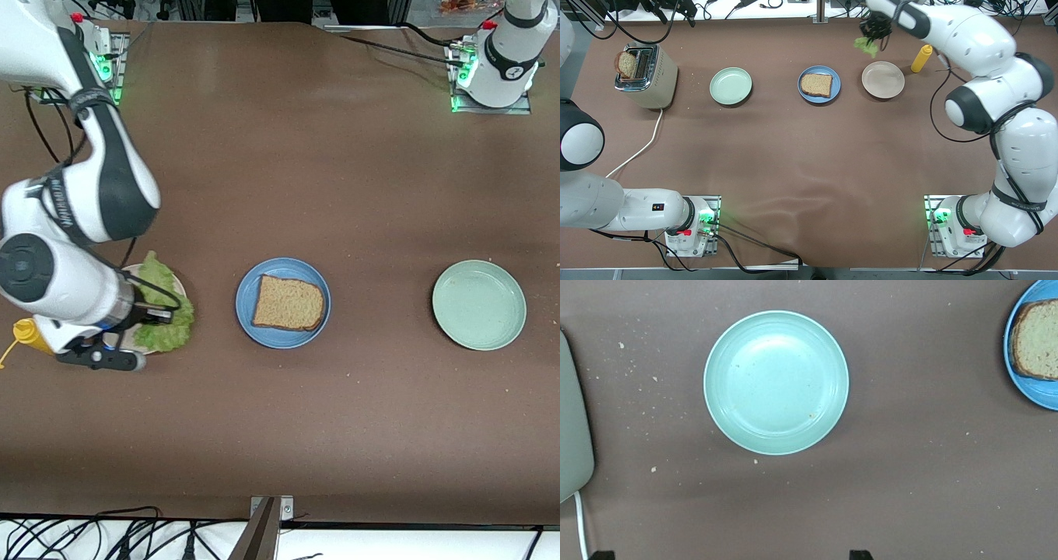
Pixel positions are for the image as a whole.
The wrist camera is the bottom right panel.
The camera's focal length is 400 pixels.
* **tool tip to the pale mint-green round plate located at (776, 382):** 40.8 centimeters.
